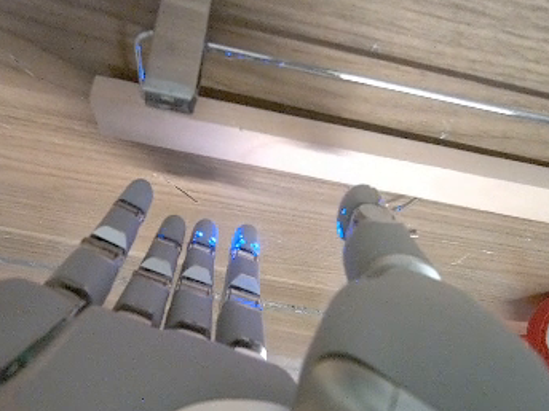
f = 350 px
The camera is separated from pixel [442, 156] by 193 mm.
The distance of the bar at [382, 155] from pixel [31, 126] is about 198 mm.
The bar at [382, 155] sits 185 mm from the camera.
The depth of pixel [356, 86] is 176 mm.
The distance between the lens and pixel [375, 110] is 186 mm.
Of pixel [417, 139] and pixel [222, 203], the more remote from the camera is pixel [222, 203].
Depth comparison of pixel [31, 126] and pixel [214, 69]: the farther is pixel [31, 126].
